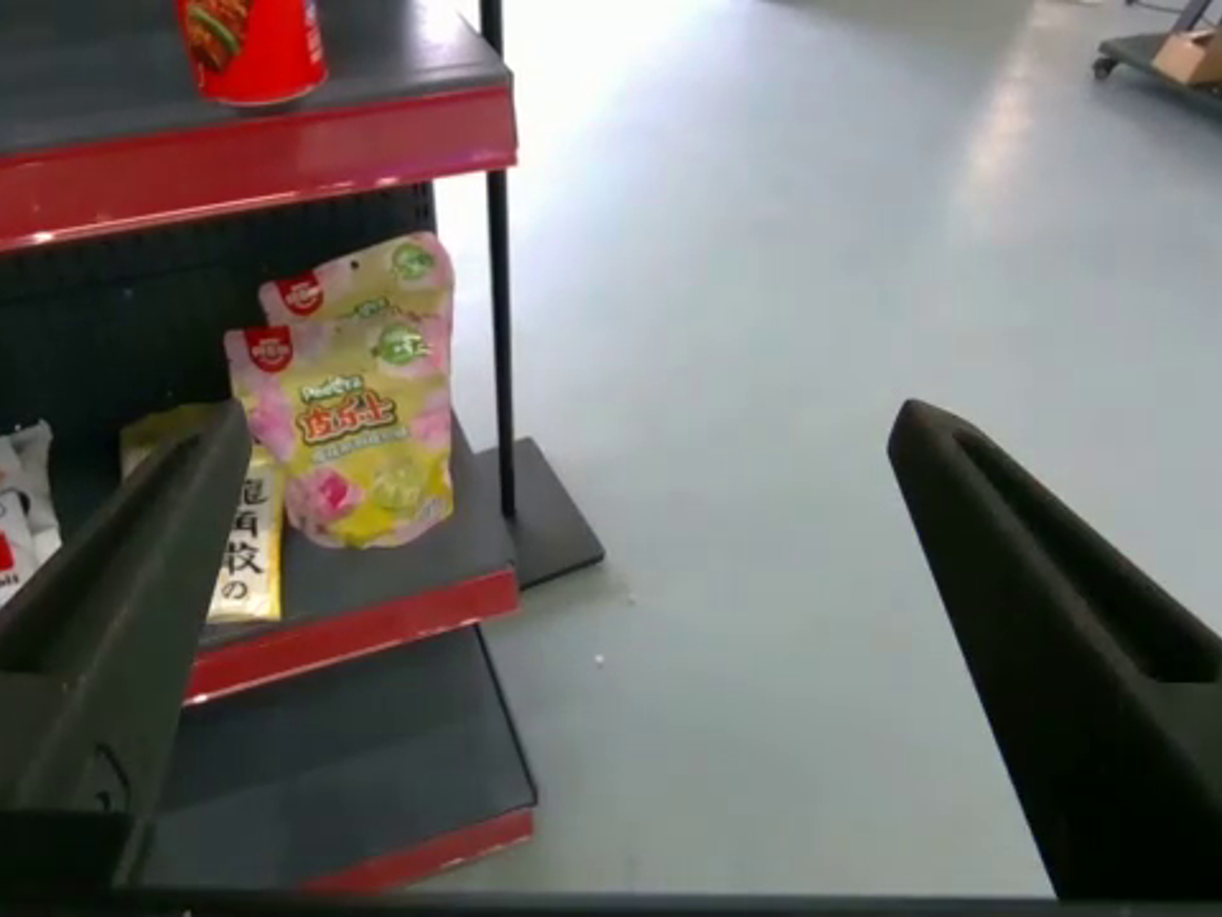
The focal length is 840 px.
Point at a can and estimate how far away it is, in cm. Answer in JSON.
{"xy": [276, 42], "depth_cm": 38.4}
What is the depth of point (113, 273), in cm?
75.6
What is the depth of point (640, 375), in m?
1.62
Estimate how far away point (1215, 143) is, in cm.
231.8
